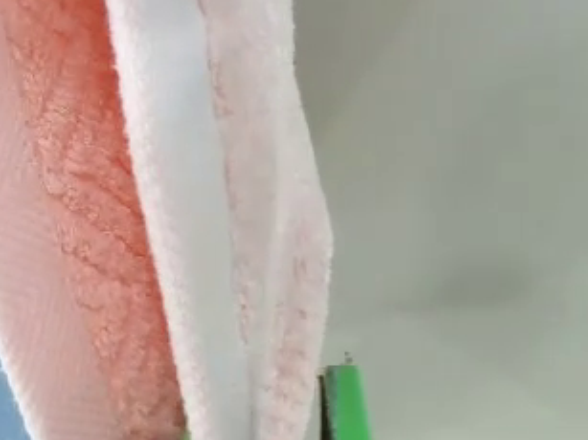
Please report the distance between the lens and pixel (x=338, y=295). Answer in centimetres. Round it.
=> Estimated at 51 cm.
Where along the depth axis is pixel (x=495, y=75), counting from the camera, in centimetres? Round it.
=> 45 cm from the camera.
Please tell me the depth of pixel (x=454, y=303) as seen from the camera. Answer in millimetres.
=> 503 mm.
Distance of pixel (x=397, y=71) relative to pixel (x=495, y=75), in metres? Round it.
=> Roughly 0.07 m in a straight line.
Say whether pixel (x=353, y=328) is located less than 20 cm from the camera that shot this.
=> No.
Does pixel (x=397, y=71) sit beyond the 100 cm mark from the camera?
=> No.
